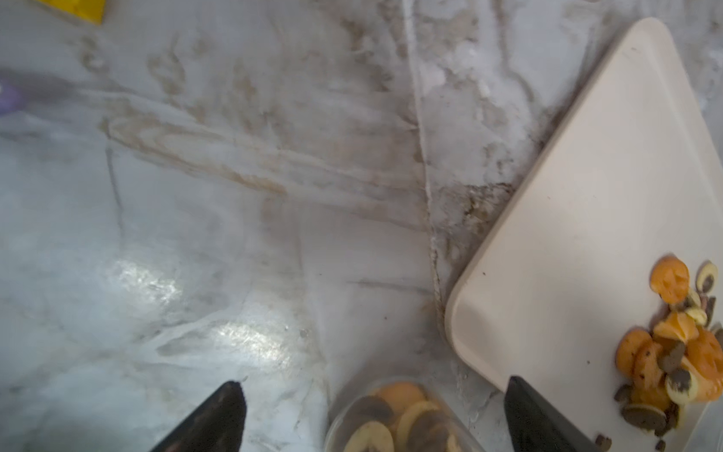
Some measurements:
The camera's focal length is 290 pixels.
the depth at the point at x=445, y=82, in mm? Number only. 169
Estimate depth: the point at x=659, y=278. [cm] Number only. 24.9
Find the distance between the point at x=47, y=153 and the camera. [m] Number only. 0.122
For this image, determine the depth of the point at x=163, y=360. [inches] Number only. 5.7
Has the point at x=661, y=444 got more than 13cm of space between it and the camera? yes
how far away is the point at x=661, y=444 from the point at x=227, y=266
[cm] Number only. 48.0
